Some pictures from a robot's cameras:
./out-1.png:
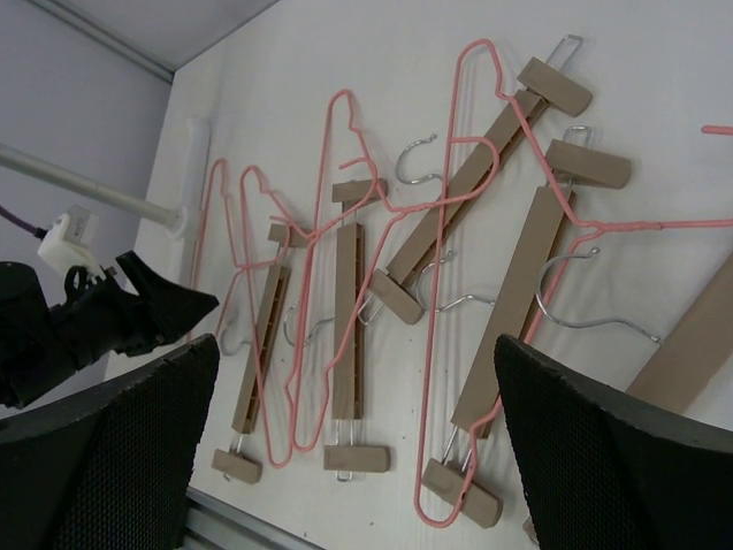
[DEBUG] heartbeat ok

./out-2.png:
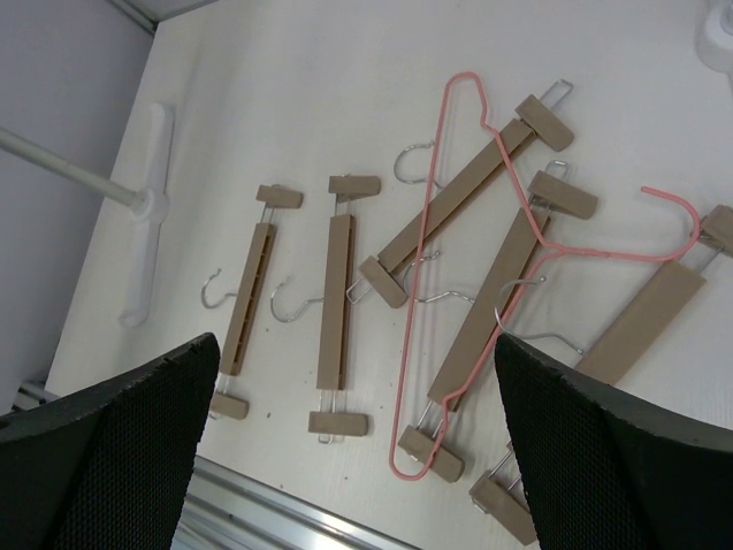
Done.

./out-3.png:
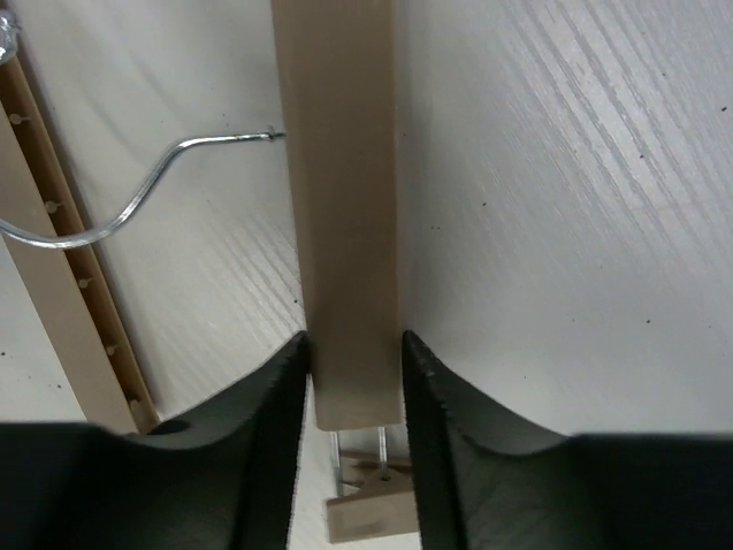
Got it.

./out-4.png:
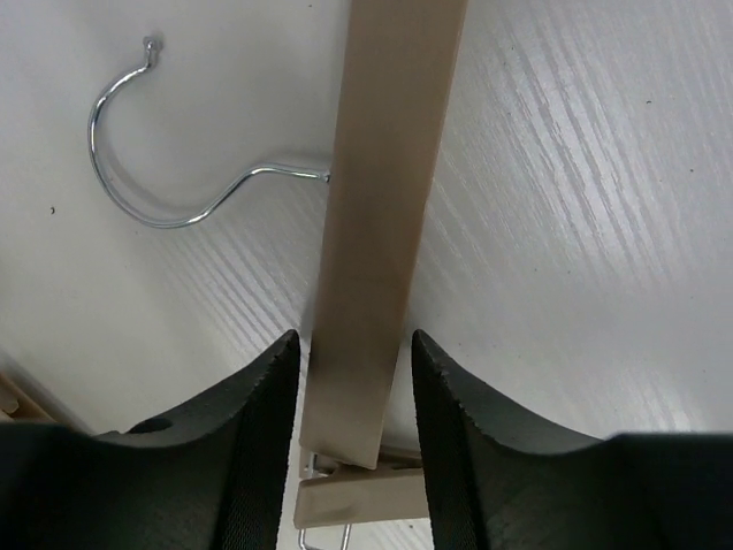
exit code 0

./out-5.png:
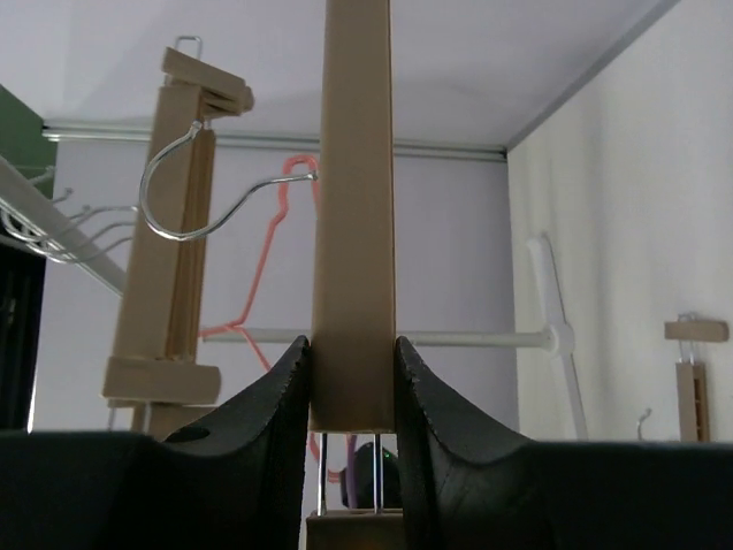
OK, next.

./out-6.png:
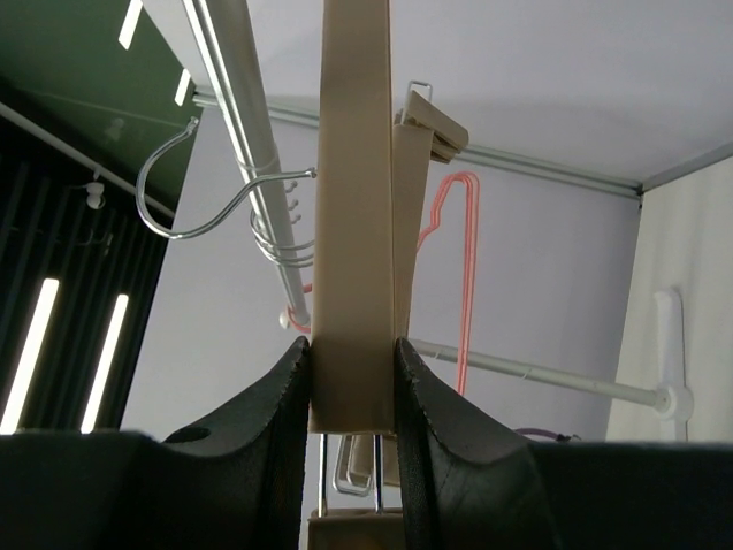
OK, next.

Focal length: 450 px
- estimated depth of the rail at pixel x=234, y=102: 16.8 centimeters
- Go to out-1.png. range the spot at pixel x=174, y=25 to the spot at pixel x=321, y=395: 75.4 centimeters
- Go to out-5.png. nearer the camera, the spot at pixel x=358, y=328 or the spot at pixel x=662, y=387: the spot at pixel x=358, y=328
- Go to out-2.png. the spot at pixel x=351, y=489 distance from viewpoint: 42.2 centimeters
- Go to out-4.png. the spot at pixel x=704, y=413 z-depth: 14.9 centimeters
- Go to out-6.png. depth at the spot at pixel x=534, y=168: 92.6 centimeters
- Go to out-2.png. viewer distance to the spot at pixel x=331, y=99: 57.3 centimeters
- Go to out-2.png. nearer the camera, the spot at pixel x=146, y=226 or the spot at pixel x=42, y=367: the spot at pixel x=146, y=226
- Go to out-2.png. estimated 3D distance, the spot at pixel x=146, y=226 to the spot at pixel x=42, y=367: 37.0 centimeters
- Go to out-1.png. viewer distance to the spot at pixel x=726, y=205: 27.0 centimeters
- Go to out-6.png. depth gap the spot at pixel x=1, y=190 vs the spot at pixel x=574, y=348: 106.7 centimeters
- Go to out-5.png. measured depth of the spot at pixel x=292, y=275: 92.8 centimeters
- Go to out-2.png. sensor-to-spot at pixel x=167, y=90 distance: 78.7 centimeters
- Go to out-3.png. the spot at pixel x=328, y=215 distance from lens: 11.9 centimeters
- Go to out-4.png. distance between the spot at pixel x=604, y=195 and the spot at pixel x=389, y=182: 6.3 centimeters
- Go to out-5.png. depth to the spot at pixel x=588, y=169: 68.3 centimeters
